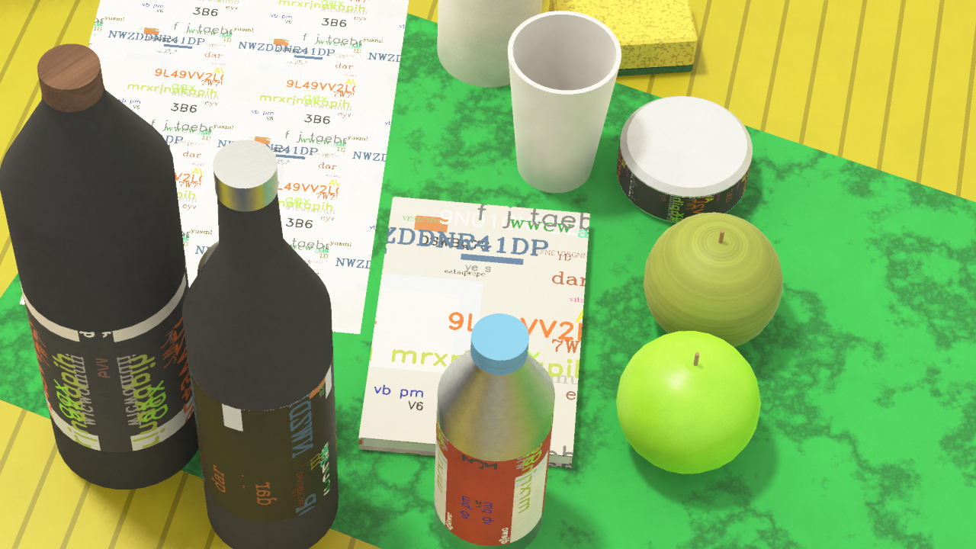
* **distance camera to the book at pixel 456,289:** 4.4 feet.
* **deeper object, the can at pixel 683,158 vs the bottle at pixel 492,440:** The can.
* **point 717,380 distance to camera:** 4.1 feet.
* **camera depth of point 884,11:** 5.0 feet.
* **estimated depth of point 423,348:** 4.4 feet.
